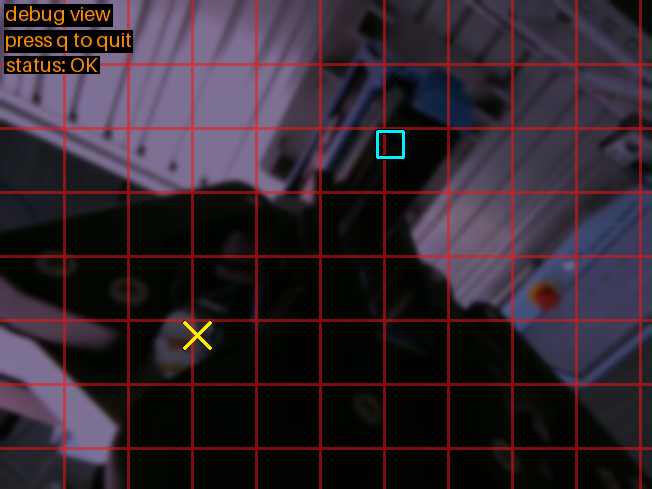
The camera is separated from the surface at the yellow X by 150.9 cm.
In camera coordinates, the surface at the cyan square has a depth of 12.6 cm.
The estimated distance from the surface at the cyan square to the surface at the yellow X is 151.9 cm.
